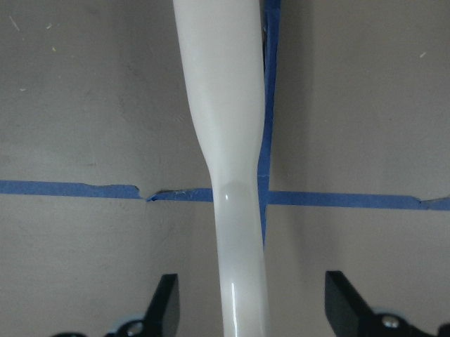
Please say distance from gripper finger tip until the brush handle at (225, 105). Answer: Estimated at 3.5 in.
